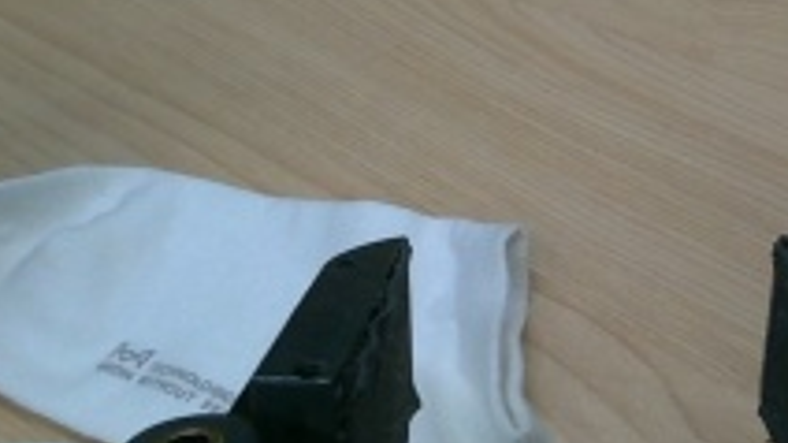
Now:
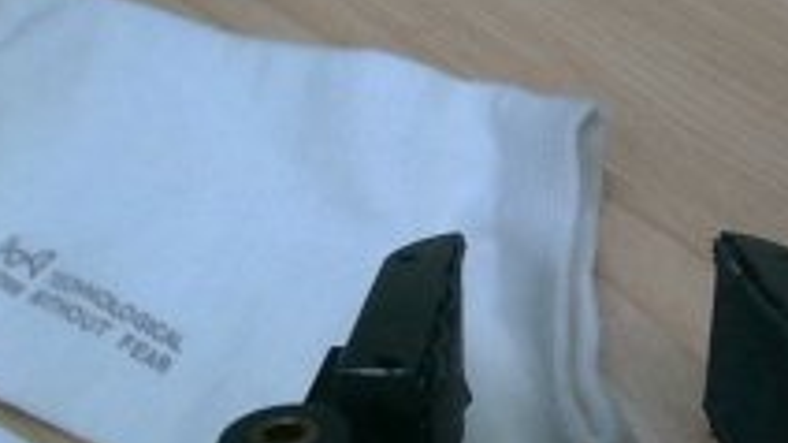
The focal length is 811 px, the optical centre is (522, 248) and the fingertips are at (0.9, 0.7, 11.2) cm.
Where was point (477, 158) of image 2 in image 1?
[443, 267]
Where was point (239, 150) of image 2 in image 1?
[279, 274]
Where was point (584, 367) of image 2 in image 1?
[512, 390]
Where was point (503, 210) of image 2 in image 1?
[461, 299]
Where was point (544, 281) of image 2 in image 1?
[485, 338]
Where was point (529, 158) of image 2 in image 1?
[476, 264]
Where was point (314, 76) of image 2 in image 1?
[329, 221]
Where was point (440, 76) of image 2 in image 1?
[415, 215]
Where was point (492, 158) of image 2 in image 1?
[453, 266]
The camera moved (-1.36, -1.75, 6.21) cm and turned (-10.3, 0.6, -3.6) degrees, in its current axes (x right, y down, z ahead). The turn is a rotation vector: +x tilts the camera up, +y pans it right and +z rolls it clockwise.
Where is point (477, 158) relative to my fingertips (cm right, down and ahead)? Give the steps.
Same point in image 1: (443, 267)
Lens distortion: small
With the camera's turn undone = (443, 267) rotated by (10.3, -0.6, 3.6) degrees = (437, 115)
Disparity in y = 115 - 158 = -43 px
Pixels from centre = 115 - 248 = -133 px
Depth = (focal length * move down - pixels from centre * move ahead) / disparity = (811 * (-1.75) - (-133) * 6.21) / (-43) = (-1419.25 - (-825.93)) / (-43) = -593.32 / (-43) = 13.8 cm
Right of the camera = (x - centre x) * depth / focal length = (477 - 522) * 13.8 / 811 = -0.8 cm
Down from the camera = (y - centre y) * depth / focal length = (158 - 248) * 13.8 / 811 = -1.5 cm
From the fingertips = (right, down, depth) - fingertips = (-0.8, -1.5, 13.8) - (0.9, 0.7, 11.2) = (-1.7, -2.2, 2.6) cm
Between the fingers? no
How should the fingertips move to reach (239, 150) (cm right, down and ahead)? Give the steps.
Same point in image 1: (279, 274)
Lens distortion: small
With the camera's turn undone = (279, 274) rotated by (10.3, -0.6, 3.6) degrees = (270, 111)
Disparity in y = 111 - 150 = -39 px
Pixels from centre = 111 - 248 = -137 px
Depth = (focal length * move down - pixels from centre * move ahead) / disparity = (811 * (-1.75) - (-137) * 6.21) / (-39) = (-1419.25 - (-850.77)) / (-39) = -568.48 / (-39) = 14.6 cm
Right of the camera = (x - centre x) * depth / focal length = (239 - 522) * 14.6 / 811 = -5.1 cm
Down from the camera = (y - centre y) * depth / focal length = (150 - 248) * 14.6 / 811 = -1.8 cm
From the fingertips = (right, down, depth) - fingertips = (-5.1, -1.8, 14.6) - (0.9, 0.7, 11.2) = (-6.0, -2.5, 3.4) cm
Between the fingers? no
